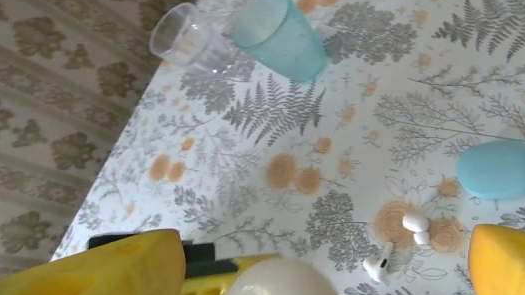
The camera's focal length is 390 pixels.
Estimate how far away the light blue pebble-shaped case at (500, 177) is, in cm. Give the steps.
Physical size ~ 4.4 cm
Opposite edges: (500, 140), (500, 199)
Size in pixels = 199 - 140 = 59 px
Distance from the camera = focal length * physical size / size in pixels = 390 * 4.4 / 59 = 29.1 cm
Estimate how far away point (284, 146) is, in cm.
44.5
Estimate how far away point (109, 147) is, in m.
0.711
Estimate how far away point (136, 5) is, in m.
0.718
